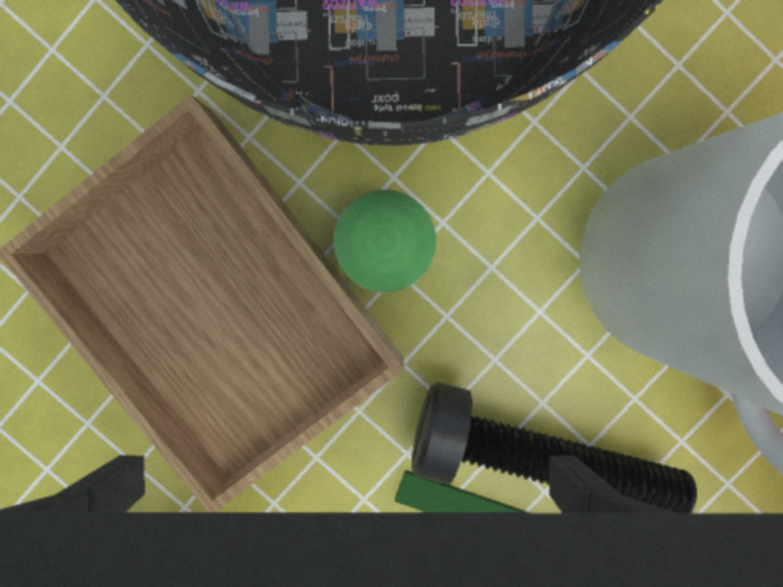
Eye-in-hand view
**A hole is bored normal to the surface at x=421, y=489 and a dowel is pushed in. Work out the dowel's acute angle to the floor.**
about 90°

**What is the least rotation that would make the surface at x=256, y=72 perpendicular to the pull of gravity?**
about 68°

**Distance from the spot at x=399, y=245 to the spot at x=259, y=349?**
about 0.082 meters

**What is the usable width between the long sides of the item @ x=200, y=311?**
about 0.088 meters

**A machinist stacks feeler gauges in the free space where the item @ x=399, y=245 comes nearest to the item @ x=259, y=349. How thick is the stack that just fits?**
about 0.004 meters

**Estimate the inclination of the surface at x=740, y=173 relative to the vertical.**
about 0°

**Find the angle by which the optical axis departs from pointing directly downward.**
about 5°

